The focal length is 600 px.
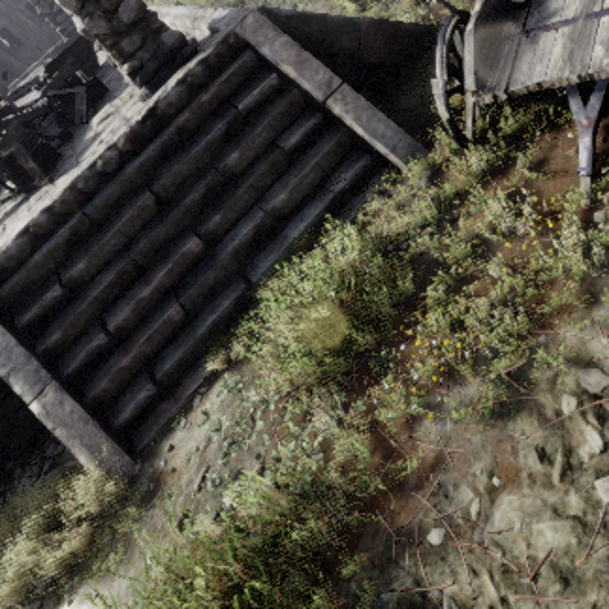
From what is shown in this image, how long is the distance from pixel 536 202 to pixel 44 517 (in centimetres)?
473

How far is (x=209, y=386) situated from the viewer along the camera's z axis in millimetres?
5530

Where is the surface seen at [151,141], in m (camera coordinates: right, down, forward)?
(-1.46, -1.62, 5.97)

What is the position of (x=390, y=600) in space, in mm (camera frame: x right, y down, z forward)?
(476, 1494, 3367)

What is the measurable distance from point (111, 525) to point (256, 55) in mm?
4331

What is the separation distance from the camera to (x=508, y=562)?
3.01m

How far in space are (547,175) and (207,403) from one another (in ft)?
10.8

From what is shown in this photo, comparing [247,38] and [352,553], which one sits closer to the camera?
[352,553]

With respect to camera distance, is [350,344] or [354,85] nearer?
[350,344]

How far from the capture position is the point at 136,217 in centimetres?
585

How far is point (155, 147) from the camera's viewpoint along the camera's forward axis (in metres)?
5.85

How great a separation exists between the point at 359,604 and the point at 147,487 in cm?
246

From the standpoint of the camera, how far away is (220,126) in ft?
18.9

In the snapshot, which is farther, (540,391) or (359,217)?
(359,217)

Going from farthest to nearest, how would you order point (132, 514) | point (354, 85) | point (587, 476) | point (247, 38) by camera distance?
1. point (354, 85)
2. point (247, 38)
3. point (132, 514)
4. point (587, 476)

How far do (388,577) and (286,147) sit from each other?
372 cm

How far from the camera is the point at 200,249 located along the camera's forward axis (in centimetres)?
575

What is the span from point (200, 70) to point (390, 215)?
2.42m

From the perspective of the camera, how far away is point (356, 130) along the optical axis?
5.48m

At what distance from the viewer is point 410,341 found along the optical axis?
165 inches

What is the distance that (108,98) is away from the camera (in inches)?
309

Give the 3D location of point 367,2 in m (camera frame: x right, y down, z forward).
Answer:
(0.93, -4.52, 8.36)

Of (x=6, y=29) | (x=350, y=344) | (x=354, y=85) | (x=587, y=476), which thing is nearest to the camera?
(x=587, y=476)
